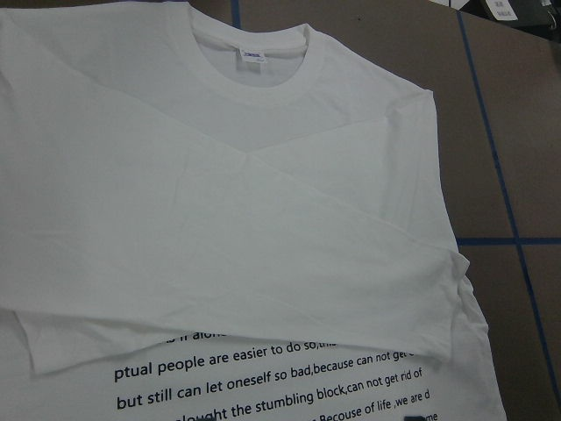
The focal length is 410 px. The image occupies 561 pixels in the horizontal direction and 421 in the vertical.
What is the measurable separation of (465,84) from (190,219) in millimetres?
493

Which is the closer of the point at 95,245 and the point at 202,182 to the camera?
the point at 95,245

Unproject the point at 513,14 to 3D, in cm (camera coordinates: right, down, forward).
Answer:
(48.6, -41.5, 84.8)

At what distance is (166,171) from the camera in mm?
389

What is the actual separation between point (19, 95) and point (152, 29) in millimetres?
149

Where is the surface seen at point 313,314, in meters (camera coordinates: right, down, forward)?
(0.032, 0.101, 0.407)

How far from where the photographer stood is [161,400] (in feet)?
1.084

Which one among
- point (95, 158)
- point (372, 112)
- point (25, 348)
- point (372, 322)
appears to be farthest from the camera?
point (372, 112)

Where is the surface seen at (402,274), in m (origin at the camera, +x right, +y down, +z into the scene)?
(0.139, 0.070, 0.465)

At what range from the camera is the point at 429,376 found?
44.5 centimetres

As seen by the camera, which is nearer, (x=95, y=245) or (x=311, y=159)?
(x=95, y=245)

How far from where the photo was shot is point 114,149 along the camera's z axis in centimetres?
37.5

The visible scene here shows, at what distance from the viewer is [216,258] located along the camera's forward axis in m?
0.383

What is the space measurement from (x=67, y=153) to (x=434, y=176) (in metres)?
0.430

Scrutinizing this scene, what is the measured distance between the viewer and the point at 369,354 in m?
0.422

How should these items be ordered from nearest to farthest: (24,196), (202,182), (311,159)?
(24,196) → (202,182) → (311,159)

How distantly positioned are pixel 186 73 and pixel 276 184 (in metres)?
0.151

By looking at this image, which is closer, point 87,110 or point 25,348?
point 25,348

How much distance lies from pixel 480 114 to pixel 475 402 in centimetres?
41.2

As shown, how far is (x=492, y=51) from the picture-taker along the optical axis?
69.6cm

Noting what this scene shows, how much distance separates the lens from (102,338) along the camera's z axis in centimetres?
32.5

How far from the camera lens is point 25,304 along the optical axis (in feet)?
1.015

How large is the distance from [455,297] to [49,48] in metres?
0.504
